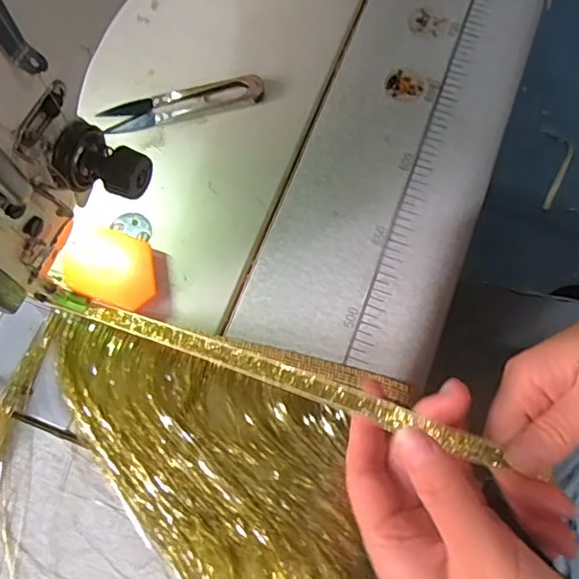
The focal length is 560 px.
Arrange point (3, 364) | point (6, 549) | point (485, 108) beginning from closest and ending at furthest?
point (6, 549) < point (3, 364) < point (485, 108)

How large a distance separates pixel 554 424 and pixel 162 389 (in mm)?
185

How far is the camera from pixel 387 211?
321mm

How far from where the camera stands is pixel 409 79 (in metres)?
0.348

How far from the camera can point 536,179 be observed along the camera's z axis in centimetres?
107.7

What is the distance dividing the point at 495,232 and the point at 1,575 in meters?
0.956

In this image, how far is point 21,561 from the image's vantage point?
272 mm

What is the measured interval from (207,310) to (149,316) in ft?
0.102

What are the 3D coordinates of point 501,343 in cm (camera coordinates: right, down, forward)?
(16.8, 4.2, 44.6)

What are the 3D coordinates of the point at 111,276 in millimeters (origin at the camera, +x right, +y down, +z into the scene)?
(-98, -7, 309)

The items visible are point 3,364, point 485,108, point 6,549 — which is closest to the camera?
point 6,549

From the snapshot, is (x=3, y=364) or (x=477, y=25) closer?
(x=3, y=364)

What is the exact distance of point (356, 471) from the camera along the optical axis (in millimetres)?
238

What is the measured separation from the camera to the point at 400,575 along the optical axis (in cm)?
21.3

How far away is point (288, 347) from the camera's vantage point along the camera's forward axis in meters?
0.300

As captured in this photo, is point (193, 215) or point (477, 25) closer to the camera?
point (193, 215)

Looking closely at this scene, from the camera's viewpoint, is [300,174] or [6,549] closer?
[6,549]

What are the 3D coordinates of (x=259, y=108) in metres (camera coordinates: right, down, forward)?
(-0.018, -0.112, 0.347)

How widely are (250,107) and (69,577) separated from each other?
0.273 meters

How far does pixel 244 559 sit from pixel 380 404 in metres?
0.100

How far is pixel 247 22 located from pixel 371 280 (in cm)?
19.6

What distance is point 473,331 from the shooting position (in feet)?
1.478

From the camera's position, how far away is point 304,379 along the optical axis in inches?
10.18
